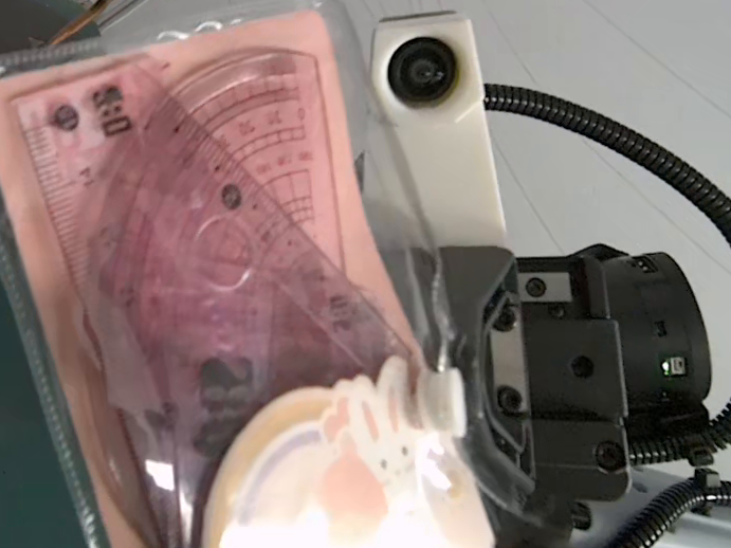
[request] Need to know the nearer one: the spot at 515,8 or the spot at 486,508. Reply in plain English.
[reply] The spot at 486,508, by the look of it.
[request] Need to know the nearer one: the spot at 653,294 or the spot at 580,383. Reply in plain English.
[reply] The spot at 580,383, by the look of it.
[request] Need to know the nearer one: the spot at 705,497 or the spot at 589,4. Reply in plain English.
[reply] The spot at 705,497, by the look of it.
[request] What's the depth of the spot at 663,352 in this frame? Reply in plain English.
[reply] I'd say 29.7 centimetres.
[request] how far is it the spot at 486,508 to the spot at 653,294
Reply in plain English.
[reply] I'd say 17.2 centimetres.
